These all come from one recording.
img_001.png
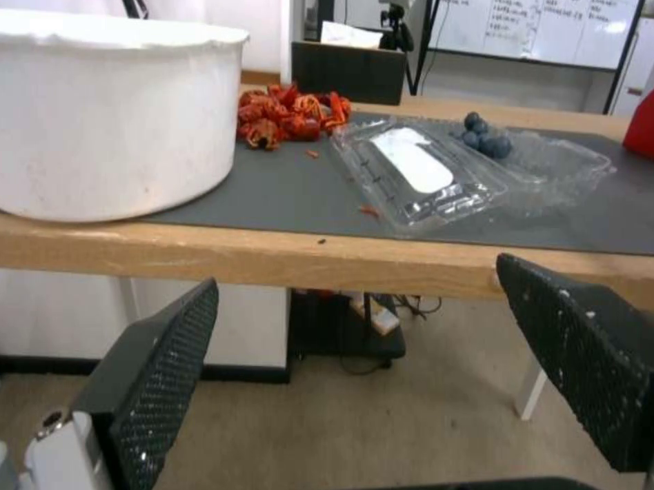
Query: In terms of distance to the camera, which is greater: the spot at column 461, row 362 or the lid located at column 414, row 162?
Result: spot at column 461, row 362
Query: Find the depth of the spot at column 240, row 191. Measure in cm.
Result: 28.9
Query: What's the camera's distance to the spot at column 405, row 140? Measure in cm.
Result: 33.3
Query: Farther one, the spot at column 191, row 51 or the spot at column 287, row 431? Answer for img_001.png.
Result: spot at column 287, row 431
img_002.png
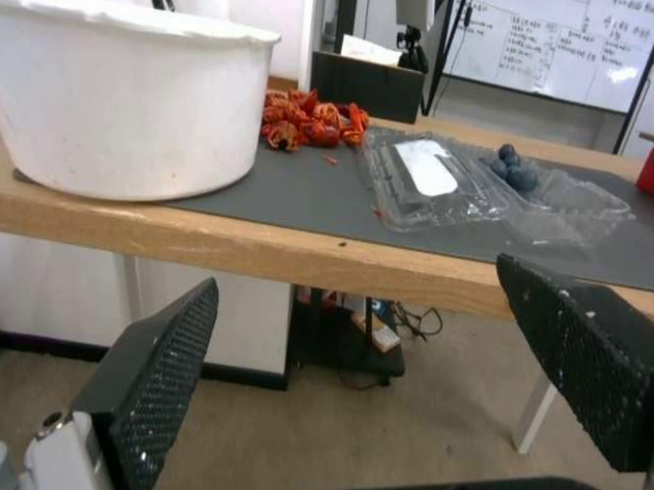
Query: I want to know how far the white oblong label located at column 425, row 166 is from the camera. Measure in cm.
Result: 31.6
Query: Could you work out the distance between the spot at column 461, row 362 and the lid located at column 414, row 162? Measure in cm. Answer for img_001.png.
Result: 117.8
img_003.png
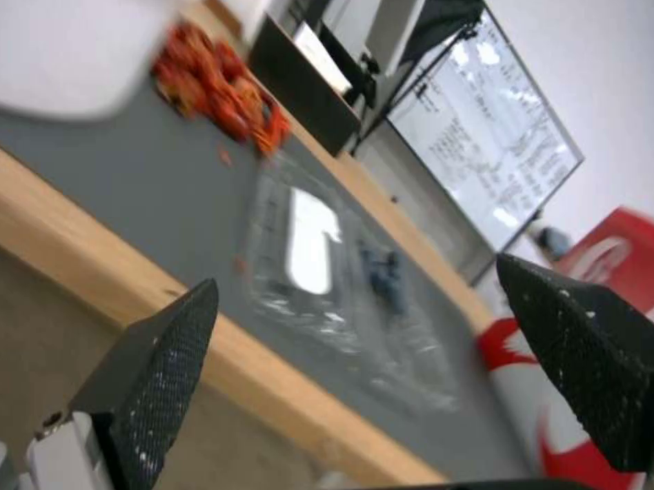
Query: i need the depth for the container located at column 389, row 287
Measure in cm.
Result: 39.5
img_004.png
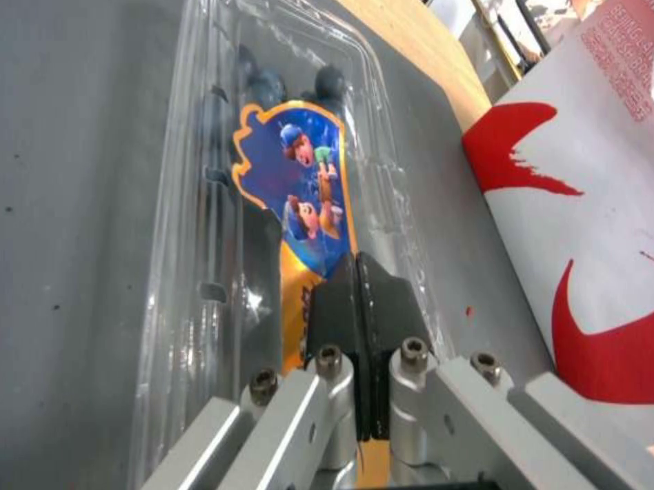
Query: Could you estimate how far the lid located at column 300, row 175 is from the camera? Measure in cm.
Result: 15.5
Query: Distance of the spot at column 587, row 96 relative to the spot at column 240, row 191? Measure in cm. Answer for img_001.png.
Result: 371.6
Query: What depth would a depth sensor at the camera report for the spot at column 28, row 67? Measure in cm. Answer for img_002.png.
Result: 18.4
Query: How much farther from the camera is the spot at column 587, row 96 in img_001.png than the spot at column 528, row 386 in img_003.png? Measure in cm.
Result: 244.1
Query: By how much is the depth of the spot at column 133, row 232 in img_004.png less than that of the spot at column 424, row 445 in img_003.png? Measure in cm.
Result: 17.3
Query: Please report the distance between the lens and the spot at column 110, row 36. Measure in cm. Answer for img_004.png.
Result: 14.7
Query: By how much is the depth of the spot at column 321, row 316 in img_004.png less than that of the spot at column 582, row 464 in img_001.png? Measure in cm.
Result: 91.9
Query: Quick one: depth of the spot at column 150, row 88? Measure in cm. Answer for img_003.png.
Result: 30.4
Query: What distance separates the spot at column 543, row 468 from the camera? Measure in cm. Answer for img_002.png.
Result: 107.9
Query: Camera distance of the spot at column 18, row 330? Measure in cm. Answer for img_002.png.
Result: 110.1
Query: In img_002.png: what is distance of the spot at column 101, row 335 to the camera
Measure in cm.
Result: 109.5
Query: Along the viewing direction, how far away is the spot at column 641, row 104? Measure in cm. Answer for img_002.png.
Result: 260.6
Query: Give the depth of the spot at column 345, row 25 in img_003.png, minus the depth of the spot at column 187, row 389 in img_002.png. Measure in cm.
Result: 239.0
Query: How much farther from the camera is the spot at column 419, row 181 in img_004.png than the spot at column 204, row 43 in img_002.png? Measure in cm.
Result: 8.6
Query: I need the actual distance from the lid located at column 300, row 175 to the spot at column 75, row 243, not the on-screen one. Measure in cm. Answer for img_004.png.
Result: 8.8
